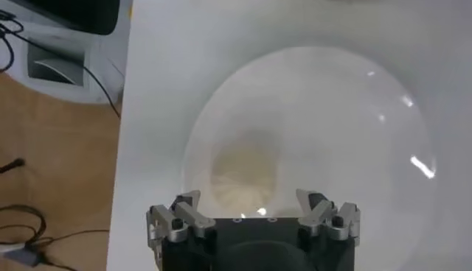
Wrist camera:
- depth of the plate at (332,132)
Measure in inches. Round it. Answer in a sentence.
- Relative to the camera, the plate at (332,132) sits at a depth of 12 in.
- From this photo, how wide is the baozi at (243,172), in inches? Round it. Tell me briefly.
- In reality, the baozi at (243,172) is 3 in wide.
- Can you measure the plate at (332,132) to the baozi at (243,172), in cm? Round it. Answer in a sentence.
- In the real scene, the plate at (332,132) and the baozi at (243,172) are separated by 12 cm, point to point.
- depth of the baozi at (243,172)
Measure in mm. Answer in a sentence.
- In this image, the depth of the baozi at (243,172) is roughly 290 mm.
